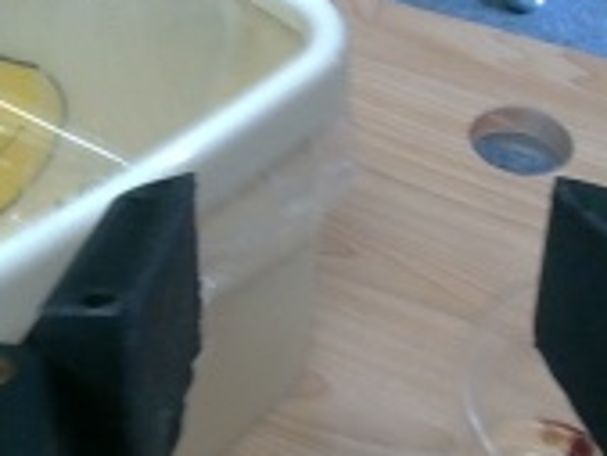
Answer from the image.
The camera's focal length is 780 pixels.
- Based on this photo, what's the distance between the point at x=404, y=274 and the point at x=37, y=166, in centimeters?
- 15.5 cm.
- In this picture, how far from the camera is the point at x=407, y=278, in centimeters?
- 32.2 cm.
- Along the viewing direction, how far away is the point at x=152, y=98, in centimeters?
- 29.0 cm.
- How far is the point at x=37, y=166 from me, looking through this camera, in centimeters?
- 31.1 cm.
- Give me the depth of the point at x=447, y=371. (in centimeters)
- 29.3 cm.
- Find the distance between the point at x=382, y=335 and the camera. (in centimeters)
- 30.4 cm.
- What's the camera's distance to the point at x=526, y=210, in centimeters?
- 34.7 cm.
